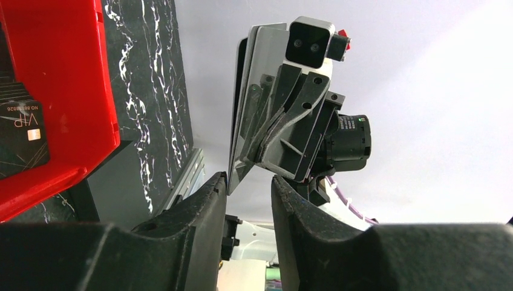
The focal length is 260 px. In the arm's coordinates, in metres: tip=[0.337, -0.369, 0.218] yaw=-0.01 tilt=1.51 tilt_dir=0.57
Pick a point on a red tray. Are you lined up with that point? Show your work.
Red tray: at (54, 30)
Spot straight below the gripper: (239, 178)
Gap right in the picture ≈ 0.069 m (as if seen from straight overhead; perspective puts the point's pixel left of the landing spot)
Gap up in the picture ≈ 0.089 m
Picture right, in the arm's axes = (cos(yaw), sin(yaw)) = (cos(-0.01), sin(-0.01)) = (1.000, -0.010)
Picture up, in the arm's axes = (-sin(yaw), cos(yaw)) = (0.010, 1.000)
Move = gap right × picture right + gap up × picture up = 0.069 × (1.000, -0.010) + 0.089 × (0.010, 1.000) = (0.070, 0.088) m
Goal = tip + move = (0.337, -0.369) + (0.070, 0.088) = (0.407, -0.281) m
Distance to move = √(0.070² + 0.088²) = 0.112 m
Lined up (within 0.02 m)? 0.112 ≥ 0.02, so no
